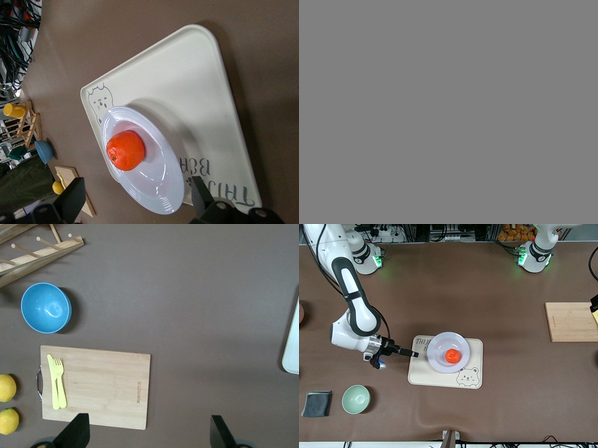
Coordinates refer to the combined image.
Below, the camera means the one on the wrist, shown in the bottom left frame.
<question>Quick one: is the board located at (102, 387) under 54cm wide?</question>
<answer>yes</answer>
